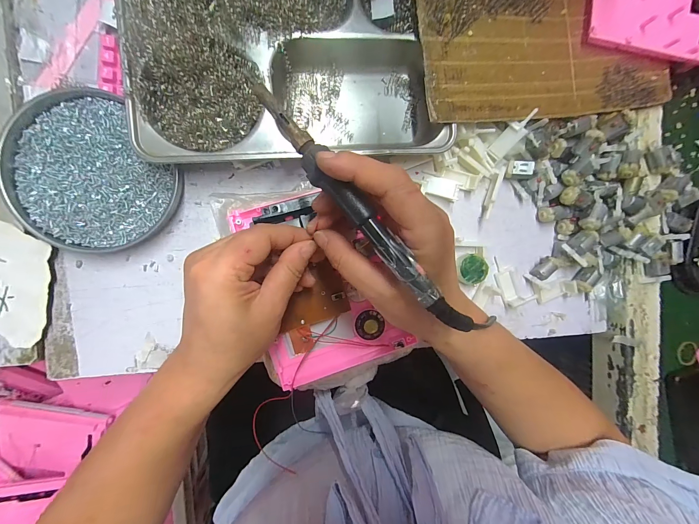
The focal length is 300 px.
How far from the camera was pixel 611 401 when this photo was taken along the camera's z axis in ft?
1.228

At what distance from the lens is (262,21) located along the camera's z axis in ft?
0.820

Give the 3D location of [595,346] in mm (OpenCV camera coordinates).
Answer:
(321, 111, 389)

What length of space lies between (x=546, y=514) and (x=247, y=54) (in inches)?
16.15

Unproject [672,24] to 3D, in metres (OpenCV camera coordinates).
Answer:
(0.339, -0.250, 0.313)

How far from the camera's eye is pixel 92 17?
26.8 centimetres

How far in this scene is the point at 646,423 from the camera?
1.185 ft

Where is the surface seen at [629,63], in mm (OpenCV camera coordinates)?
(294, -209, 314)

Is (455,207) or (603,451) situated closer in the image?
(603,451)

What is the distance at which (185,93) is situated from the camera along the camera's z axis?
0.805ft

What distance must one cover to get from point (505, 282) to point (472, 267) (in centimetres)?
5.2

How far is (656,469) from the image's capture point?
0.754ft

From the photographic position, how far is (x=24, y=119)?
25.1cm

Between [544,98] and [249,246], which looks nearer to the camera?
[249,246]

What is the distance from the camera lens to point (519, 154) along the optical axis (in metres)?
0.317

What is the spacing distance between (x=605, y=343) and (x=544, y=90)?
312 millimetres

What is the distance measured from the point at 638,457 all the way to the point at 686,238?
0.900 feet

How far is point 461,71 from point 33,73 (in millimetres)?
385

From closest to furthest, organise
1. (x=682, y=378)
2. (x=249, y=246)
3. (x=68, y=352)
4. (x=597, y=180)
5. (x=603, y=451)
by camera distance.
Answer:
(x=249, y=246) < (x=603, y=451) < (x=68, y=352) < (x=597, y=180) < (x=682, y=378)

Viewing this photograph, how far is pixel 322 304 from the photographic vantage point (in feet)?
0.893

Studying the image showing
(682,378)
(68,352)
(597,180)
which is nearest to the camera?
(68,352)

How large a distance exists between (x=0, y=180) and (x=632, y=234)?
0.605 meters
